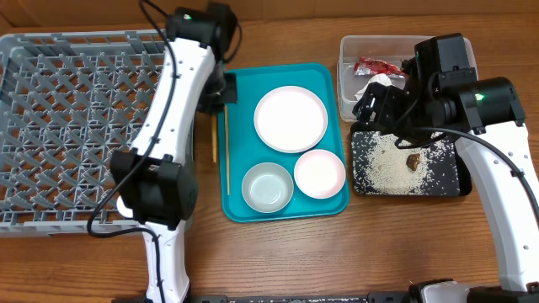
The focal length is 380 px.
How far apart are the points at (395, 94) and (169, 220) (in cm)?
39.8
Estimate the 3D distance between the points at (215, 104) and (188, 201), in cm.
24.1
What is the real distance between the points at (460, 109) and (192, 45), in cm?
35.6
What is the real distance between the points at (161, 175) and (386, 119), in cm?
35.4
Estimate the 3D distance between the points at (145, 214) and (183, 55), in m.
0.239
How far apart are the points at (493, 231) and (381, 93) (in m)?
0.276
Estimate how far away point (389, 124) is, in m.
0.611
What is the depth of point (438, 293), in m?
0.620
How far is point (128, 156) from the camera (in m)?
0.491
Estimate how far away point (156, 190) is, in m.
0.538
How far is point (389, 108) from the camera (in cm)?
61.1
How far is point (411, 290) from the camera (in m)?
0.720
